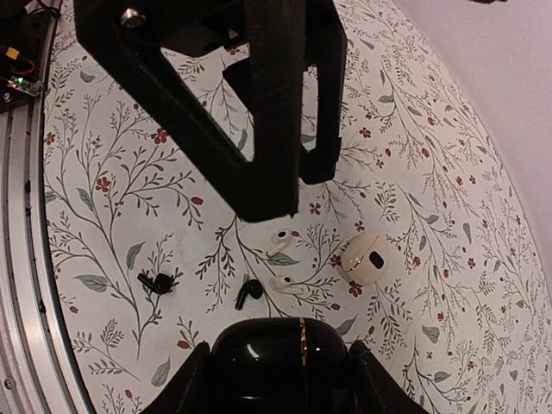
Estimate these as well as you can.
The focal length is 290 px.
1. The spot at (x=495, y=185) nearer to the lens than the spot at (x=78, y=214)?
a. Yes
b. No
b
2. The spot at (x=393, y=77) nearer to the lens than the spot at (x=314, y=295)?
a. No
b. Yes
a
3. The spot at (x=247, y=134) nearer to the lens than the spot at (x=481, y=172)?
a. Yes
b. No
a
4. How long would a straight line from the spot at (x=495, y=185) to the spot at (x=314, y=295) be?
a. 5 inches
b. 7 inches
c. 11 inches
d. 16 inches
d
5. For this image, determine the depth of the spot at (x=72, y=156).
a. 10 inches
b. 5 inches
a
